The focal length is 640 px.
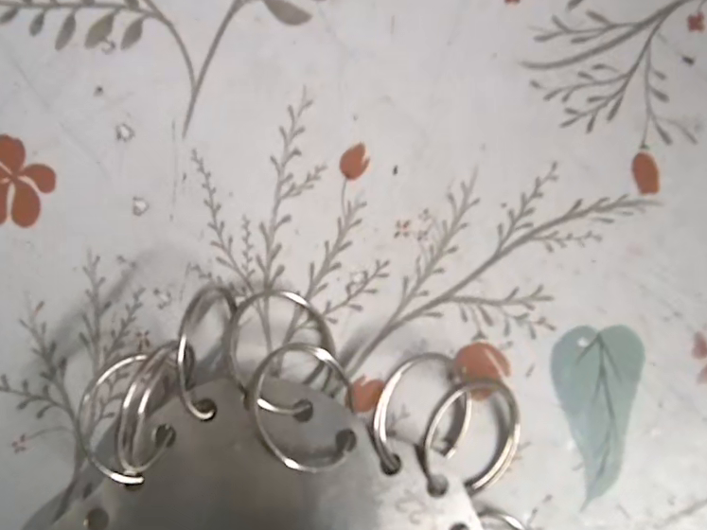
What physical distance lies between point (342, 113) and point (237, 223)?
0.03 m

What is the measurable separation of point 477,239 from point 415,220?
0.043 feet

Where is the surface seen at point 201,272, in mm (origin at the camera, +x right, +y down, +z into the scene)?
(-31, 2, 126)

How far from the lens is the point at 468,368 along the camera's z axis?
5.26 inches

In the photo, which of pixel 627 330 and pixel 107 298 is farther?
pixel 627 330

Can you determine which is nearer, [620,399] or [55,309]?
[55,309]

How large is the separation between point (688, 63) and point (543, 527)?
0.10m

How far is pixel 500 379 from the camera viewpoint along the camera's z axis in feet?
0.44

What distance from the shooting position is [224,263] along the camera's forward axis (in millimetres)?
127

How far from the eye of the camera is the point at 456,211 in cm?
13.8

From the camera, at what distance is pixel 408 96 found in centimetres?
14.0

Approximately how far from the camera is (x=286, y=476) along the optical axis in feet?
0.40

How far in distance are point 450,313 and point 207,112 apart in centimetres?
6.2

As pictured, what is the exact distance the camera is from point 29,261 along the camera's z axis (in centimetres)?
11.9

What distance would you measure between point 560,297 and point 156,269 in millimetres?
83

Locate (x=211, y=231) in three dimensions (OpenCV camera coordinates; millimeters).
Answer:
(-29, -6, 127)

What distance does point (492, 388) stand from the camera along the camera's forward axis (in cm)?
13.4

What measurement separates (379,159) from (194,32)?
1.77 inches

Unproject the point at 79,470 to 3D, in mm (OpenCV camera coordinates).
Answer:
(-54, 38, 115)

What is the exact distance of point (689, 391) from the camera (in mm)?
142
